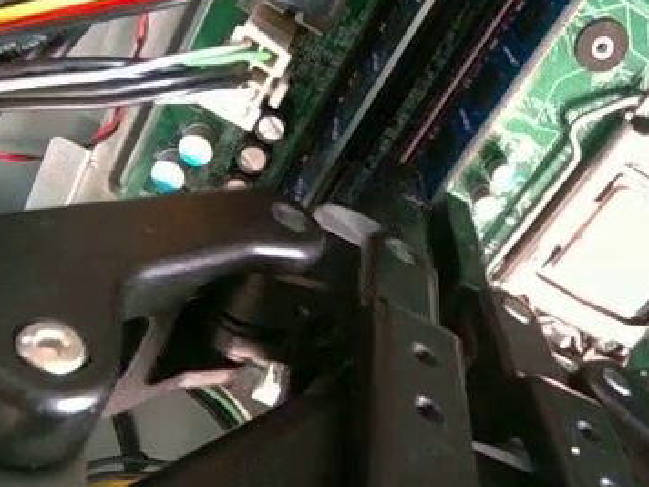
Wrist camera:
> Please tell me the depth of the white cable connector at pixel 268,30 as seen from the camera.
142 mm
